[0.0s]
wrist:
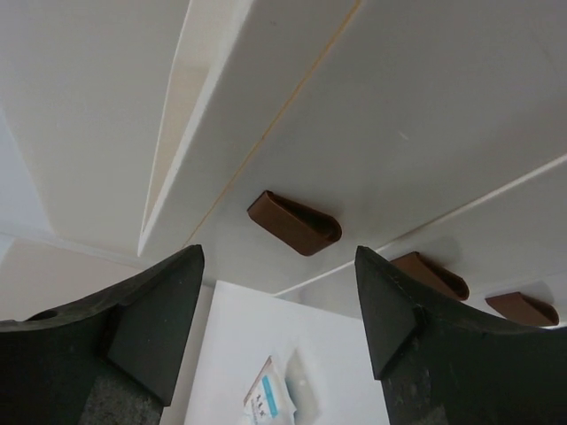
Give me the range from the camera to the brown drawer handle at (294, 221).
14.0 centimetres
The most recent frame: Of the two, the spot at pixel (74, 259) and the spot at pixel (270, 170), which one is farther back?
the spot at pixel (74, 259)
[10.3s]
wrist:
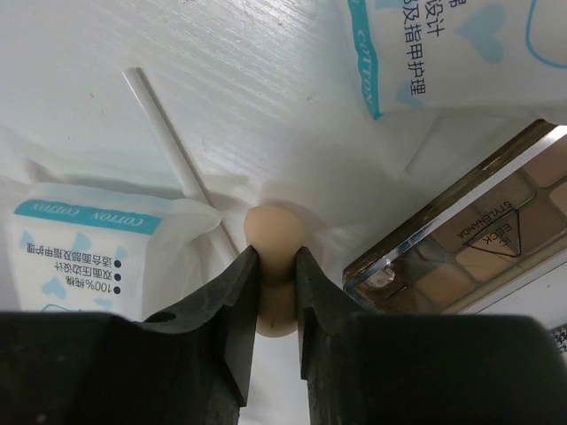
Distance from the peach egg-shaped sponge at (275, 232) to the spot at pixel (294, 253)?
1.2 centimetres
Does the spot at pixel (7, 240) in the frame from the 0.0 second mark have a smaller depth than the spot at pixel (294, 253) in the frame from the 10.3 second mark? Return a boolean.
false
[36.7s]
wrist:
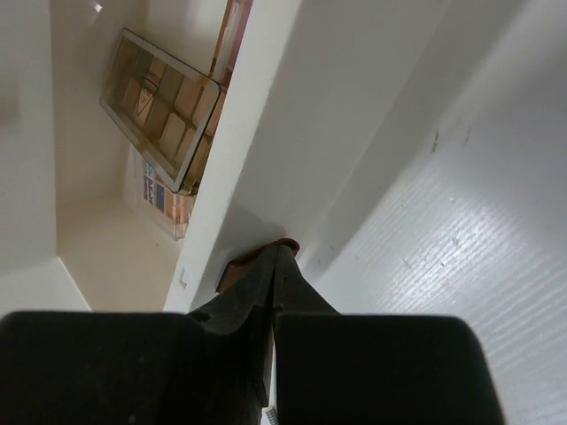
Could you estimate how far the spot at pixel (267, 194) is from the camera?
14.0 centimetres
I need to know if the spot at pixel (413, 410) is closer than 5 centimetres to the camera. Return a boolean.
true
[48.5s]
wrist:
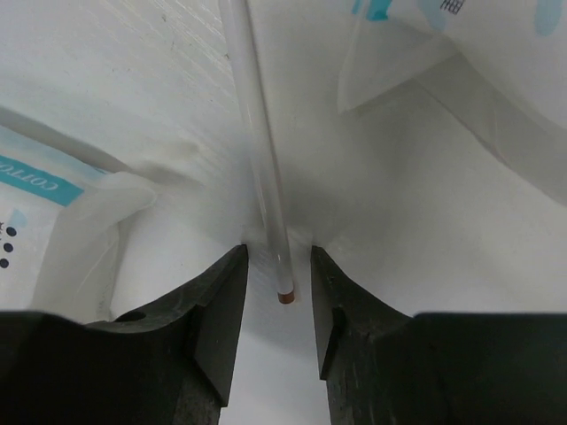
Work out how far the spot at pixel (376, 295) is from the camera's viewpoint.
15.7 centimetres
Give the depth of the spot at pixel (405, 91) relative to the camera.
11.3 centimetres
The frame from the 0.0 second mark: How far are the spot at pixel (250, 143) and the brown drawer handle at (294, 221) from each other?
3.9 centimetres
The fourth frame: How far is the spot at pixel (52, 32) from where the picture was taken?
10.8 centimetres
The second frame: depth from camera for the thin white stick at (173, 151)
14.7 centimetres
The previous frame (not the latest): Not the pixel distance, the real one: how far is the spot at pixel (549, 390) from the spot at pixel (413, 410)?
22.0 centimetres
